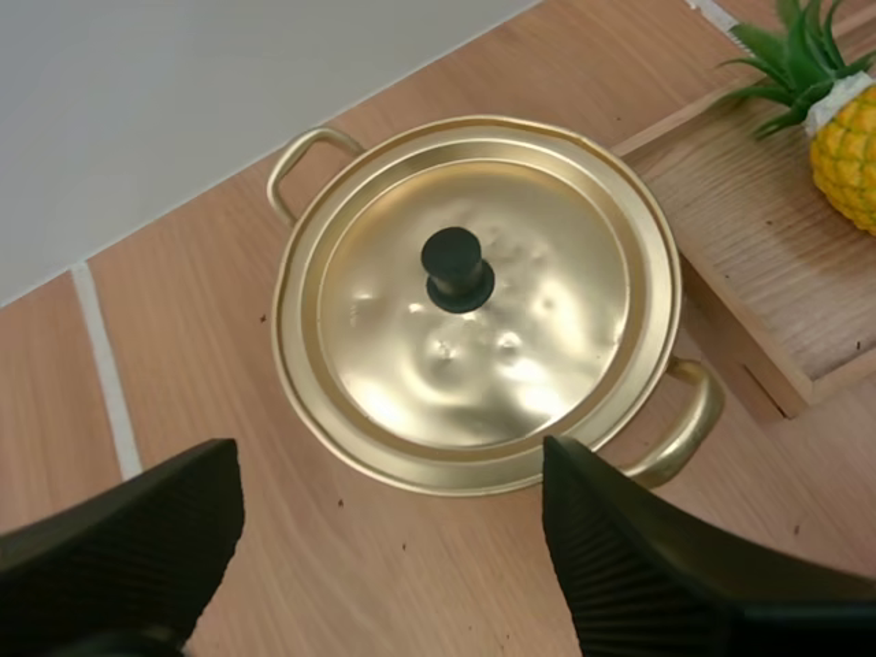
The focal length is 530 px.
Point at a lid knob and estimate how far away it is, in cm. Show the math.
Pixel: (460, 281)
Endpoints: (437, 232), (473, 310)
Size in the image = √((473 − 437)² + (310 − 232)²) = 86 px
True size ≈ 3.4 cm
Distance = focal length × true size / size in the image = 530 × 3.4 / 86 = 21.0 cm
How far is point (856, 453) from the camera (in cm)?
23.4
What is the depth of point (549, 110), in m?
0.34
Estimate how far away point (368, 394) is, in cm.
21.6
